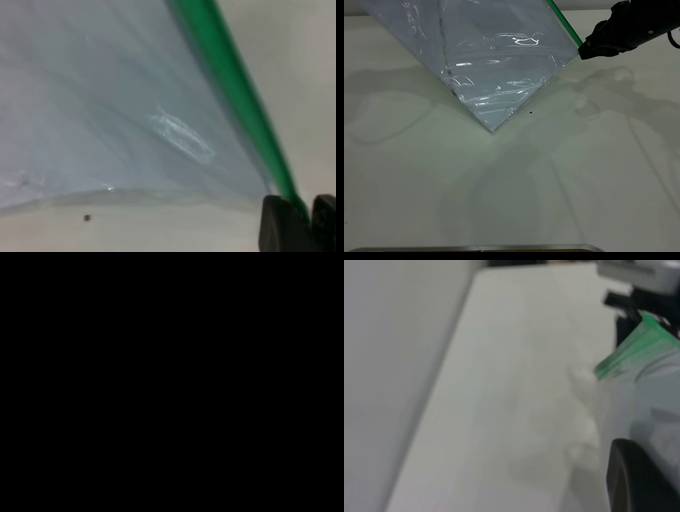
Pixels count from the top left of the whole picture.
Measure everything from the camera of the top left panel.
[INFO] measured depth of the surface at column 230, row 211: 8 inches
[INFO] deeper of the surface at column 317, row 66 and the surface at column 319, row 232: the surface at column 317, row 66
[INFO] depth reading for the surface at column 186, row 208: 8 inches
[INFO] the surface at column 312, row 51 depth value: 9 inches
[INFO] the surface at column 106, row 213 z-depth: 9 inches
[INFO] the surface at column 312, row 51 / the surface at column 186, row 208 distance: 5 inches
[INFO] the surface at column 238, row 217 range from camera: 8 inches
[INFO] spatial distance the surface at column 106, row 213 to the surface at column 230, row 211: 3 inches
